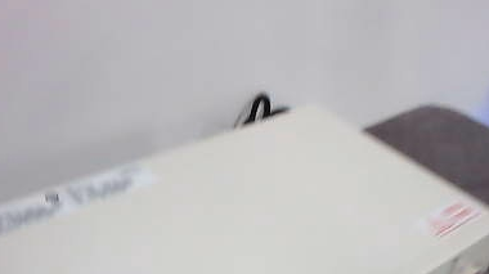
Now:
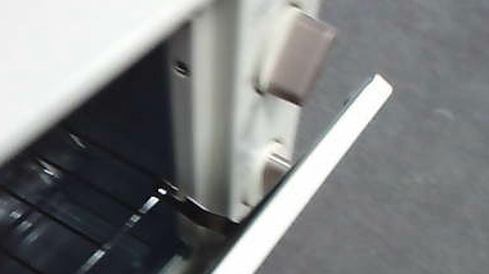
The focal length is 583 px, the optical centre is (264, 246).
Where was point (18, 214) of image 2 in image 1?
out of view
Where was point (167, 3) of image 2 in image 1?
[426, 265]
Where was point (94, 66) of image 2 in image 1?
out of view
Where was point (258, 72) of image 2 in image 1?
out of view
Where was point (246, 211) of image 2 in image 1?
out of view
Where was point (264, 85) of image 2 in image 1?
out of view
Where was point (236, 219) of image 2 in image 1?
out of view
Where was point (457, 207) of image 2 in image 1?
out of view
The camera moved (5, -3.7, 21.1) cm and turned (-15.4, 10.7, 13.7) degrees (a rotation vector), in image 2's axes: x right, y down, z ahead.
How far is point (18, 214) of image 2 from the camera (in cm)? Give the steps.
Match in image 1: out of view, so can't triangulate
Depth ≈ 33.5 cm
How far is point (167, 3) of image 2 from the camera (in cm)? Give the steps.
Match in image 1: (426, 265)
Lens distortion: small
Without the rotation = (426, 265) rotated by (15.4, -10.7, -13.7) degrees = (298, 82)
Parallax in x = 298 - 167 = 131 px
Pixels from centre = 298 - 264 = 34 px
Depth = (focal length · move right - pixels from centre · move ahead) / parallax = (583 · 5 - 34 · 21.1) / 131 = (2915 - 717.4) / 131 = 2197.6 / 131 = 16.8 cm
